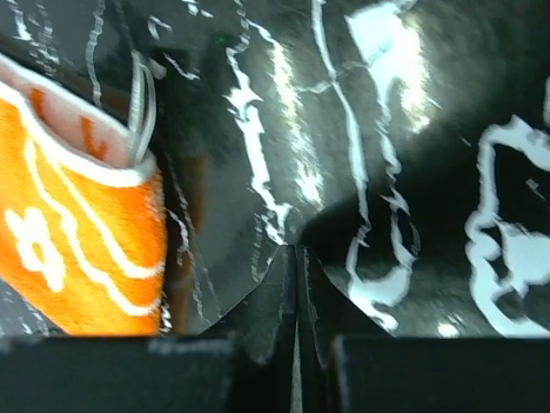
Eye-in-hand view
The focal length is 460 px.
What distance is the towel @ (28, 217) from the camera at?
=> About 22.8 centimetres
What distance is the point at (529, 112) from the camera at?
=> About 9.3 centimetres
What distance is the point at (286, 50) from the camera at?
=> About 12.1 centimetres
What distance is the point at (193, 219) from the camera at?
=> About 18.0 centimetres
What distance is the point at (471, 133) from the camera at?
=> About 10.2 centimetres
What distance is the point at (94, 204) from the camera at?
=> About 17.7 centimetres
